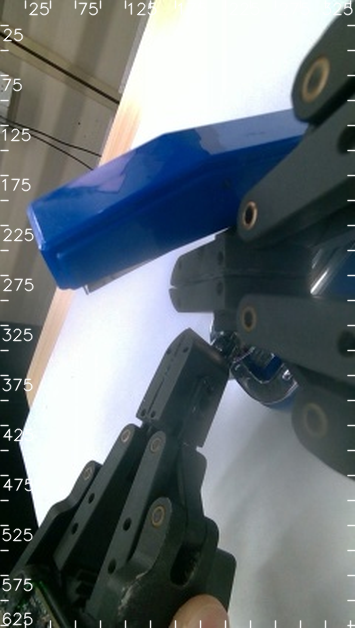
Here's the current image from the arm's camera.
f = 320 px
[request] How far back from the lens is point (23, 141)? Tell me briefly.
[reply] Estimated at 112 cm.
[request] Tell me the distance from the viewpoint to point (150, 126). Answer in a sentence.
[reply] It's roughly 25 cm from the lens.
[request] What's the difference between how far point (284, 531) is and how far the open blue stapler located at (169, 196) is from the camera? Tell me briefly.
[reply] By about 7 cm.
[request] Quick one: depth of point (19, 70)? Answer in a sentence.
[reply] I'd estimate 103 cm.
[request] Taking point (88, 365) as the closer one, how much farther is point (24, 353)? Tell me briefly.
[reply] Estimated 75 cm.
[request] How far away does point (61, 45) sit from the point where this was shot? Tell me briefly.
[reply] 105 cm from the camera.
